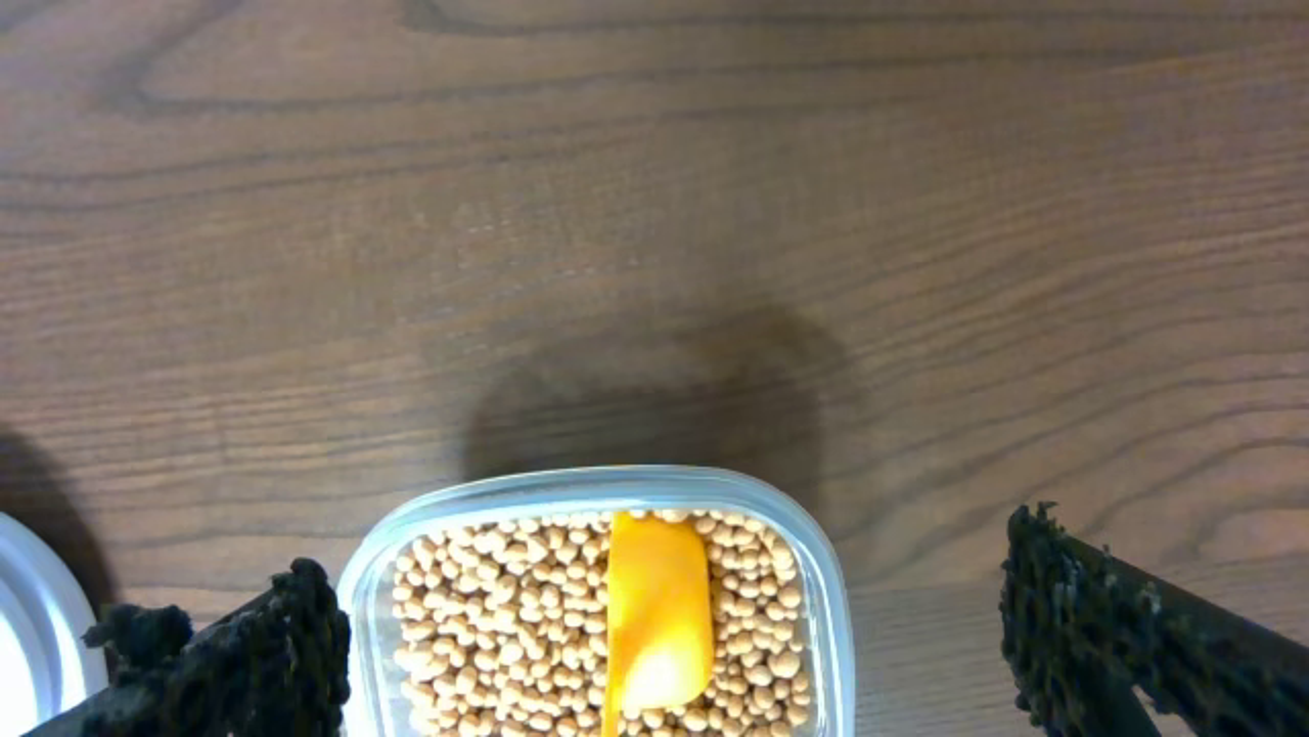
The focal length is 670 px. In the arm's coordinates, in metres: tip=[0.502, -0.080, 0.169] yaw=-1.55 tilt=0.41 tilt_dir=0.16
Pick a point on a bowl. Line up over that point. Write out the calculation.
Bowl: at (624, 488)
Spot straight below the gripper: (673, 469)
Gap right in the picture ≈ -0.015 m
Gap up in the picture ≈ -0.006 m
Picture right, in the arm's axes = (cos(yaw), sin(yaw)) = (cos(-1.55), sin(-1.55)) = (0.021, -1.000)
Picture up, in the arm's axes = (-sin(yaw), cos(yaw)) = (1.000, 0.021)
Move = gap right × picture right + gap up × picture up = -0.015 × (0.021, -1.000) + (-0.006) × (1.000, 0.021) = (-0.006, 0.015) m
New position = tip + move = (0.502, -0.080) + (-0.006, 0.015) = (0.496, -0.065) m
Distance to move = √((-0.006)² + 0.015²) = 0.016 m
Lined up before moving (within 0.02 m)? 0.016 < 0.02, so yes
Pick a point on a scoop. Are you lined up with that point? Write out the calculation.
Scoop: at (661, 621)
Spot straight below the gripper: (673, 469)
Gap right in the picture ≈ -0.004 m
Gap up in the picture ≈ -0.047 m
Picture right, in the arm's axes = (cos(yaw), sin(yaw)) = (cos(-1.55), sin(-1.55)) = (0.021, -1.000)
Picture up, in the arm's axes = (-sin(yaw), cos(yaw)) = (1.000, 0.021)
Move = gap right × picture right + gap up × picture up = -0.004 × (0.021, -1.000) + (-0.047) × (1.000, 0.021) = (-0.047, 0.003) m
New position = tip + move = (0.502, -0.080) + (-0.047, 0.003) = (0.455, -0.077) m
Distance to move = √((-0.047)² + 0.003²) = 0.047 m
Lined up (within 0.02 m)? 0.047 ≥ 0.02, so no
